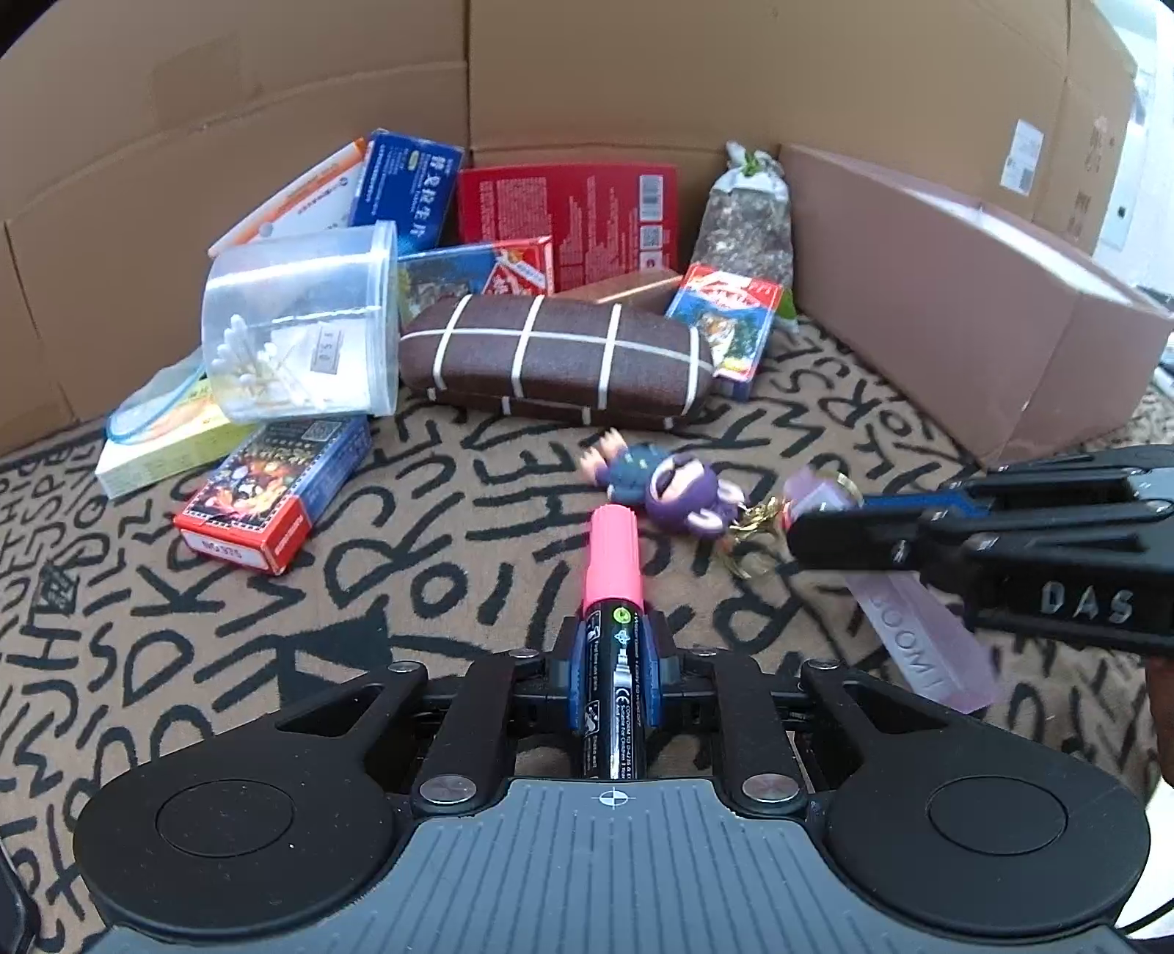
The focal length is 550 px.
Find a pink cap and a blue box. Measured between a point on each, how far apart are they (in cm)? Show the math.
Pink cap: at (613, 544), depth ≈ 17.1 cm
Blue box: at (409, 177), depth ≈ 26.0 cm
Difference in the image plane ≈ 23.0 cm
Depth difference = 26.0 - 17.1 = 8.9 cm
Straight-line distance = sqrt(difference in the image plane^2 + depth difference^2) = sqrt(23.0^2 + 8.9^2) = 24.7 cm
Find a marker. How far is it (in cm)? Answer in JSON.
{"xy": [613, 588], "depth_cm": 14.9}
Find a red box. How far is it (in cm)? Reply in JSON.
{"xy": [609, 216], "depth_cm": 30.7}
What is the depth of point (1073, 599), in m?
0.078
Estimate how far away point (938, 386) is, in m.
0.274
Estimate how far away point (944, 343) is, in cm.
26.1
